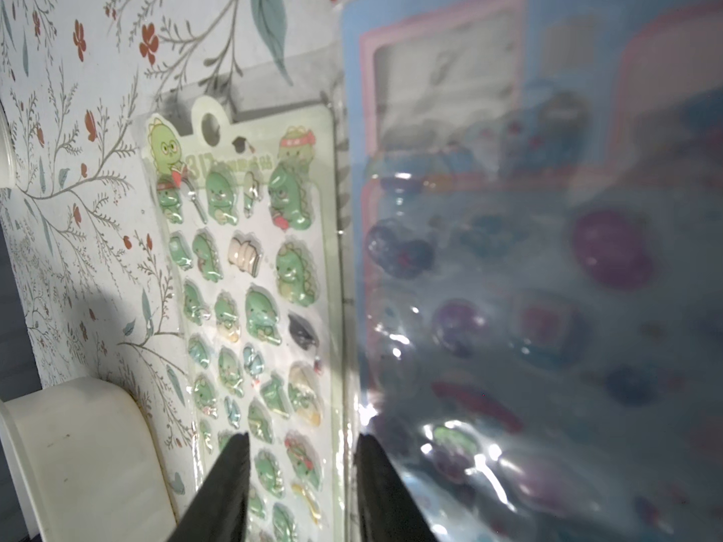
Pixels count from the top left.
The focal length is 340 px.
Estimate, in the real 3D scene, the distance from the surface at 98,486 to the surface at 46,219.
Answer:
21.7 centimeters.
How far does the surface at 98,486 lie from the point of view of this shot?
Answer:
17.1 centimeters.
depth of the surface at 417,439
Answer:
9.3 centimeters.
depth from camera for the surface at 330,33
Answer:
8.0 centimeters.
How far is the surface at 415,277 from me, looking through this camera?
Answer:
8.2 centimeters.
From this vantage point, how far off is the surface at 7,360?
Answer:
46.4 centimeters.
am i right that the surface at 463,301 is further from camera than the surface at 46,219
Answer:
No.
